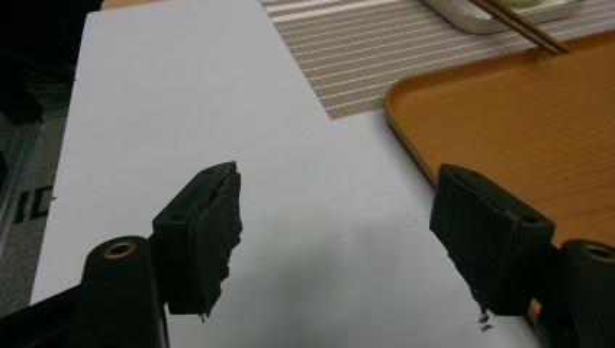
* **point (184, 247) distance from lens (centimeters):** 6.9
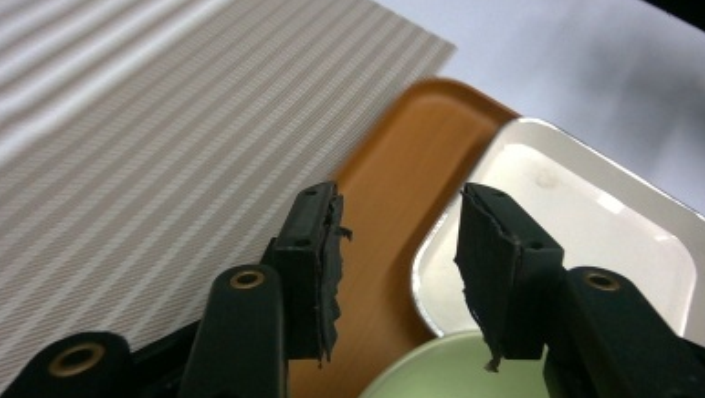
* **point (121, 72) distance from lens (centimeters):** 24.0
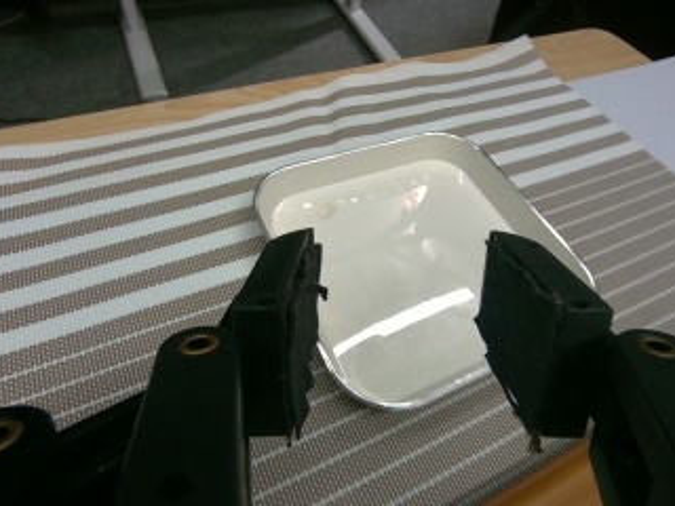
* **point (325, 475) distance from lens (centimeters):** 18.7
